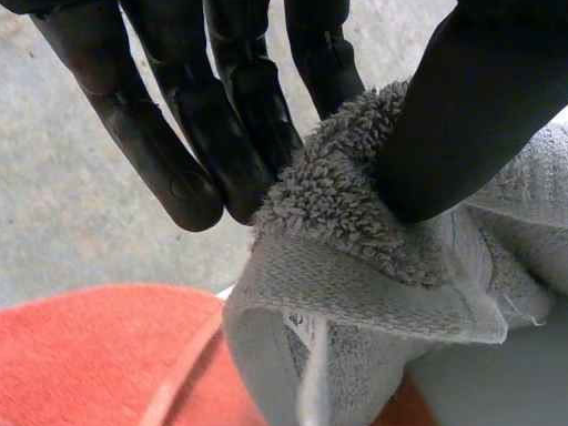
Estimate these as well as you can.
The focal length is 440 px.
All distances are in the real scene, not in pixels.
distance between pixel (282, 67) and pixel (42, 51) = 30.0 centimeters.
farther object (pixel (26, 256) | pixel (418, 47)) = Pixel (418, 47).
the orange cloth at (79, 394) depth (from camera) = 20.4 centimeters.
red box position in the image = No red box visible.
